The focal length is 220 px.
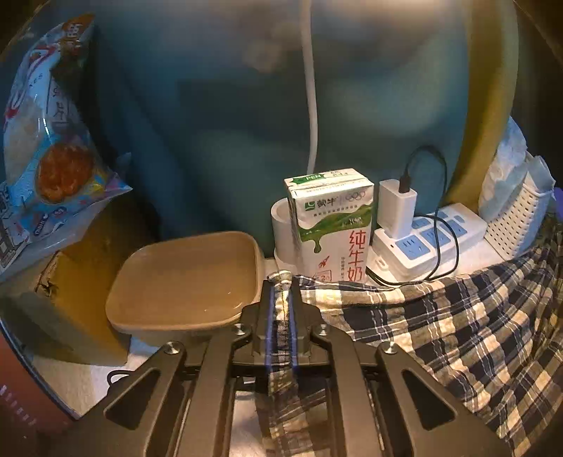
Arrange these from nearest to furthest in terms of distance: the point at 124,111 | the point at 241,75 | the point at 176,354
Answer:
the point at 176,354 → the point at 241,75 → the point at 124,111

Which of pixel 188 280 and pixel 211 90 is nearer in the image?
pixel 211 90

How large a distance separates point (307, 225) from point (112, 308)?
0.658ft

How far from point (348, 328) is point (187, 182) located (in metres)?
0.207

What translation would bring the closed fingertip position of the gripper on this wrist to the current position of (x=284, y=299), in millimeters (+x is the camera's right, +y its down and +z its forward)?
(3, 7, 4)

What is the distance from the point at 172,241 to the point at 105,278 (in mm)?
92

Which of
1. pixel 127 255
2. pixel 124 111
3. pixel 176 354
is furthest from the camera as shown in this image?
pixel 127 255

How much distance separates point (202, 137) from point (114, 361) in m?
0.243

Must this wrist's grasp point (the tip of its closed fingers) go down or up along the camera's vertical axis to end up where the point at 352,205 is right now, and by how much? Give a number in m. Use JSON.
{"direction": "up", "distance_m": 0.057}

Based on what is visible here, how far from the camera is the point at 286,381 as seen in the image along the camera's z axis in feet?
0.340

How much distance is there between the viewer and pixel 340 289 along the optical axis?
0.135 metres

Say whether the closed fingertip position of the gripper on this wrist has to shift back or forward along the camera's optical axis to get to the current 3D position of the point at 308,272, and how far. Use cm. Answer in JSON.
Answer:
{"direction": "forward", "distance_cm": 6.1}

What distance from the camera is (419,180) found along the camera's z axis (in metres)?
0.204

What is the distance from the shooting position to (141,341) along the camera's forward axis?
182 mm

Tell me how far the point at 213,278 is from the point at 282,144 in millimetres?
135

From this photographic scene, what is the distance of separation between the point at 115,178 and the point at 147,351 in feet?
0.621

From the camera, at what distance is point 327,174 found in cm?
17.3

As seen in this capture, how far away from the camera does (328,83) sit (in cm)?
13.5

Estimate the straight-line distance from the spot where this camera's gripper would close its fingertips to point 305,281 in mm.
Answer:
22

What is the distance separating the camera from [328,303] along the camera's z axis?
0.130 meters

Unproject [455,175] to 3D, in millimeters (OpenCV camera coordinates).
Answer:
(244, -81, 217)

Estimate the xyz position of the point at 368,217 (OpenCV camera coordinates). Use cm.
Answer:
(7.3, -1.4, 16.6)

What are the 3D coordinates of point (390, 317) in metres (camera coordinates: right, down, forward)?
(0.072, 0.054, 0.119)

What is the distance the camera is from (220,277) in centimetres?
18.1

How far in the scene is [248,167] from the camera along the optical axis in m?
0.198

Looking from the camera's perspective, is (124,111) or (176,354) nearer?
(176,354)

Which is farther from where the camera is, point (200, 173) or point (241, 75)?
point (200, 173)
